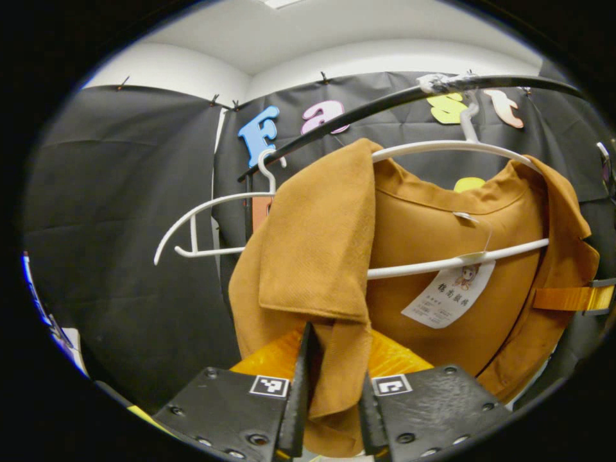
(1) Depth estimate for the black curved rail located at (370, 108), please. Report lengths in centimetres.
Solution: ~16.7 centimetres
